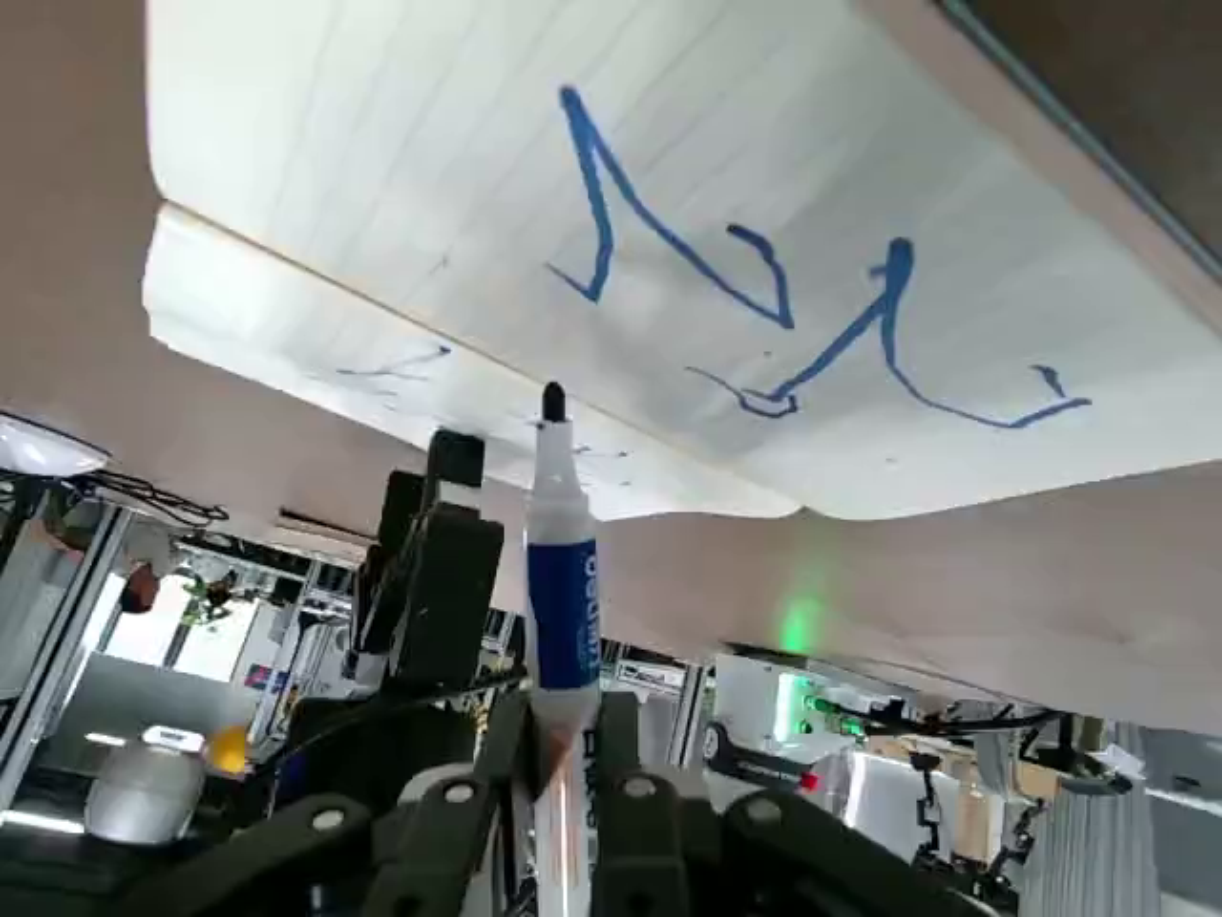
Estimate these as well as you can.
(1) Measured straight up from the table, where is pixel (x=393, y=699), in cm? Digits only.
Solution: 10.8
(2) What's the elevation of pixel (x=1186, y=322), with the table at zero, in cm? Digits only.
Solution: 0.0
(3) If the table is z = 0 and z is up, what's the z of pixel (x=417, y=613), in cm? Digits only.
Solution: 7.8
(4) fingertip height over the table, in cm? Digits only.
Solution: 9.3
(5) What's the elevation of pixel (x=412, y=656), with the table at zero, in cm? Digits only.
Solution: 9.1
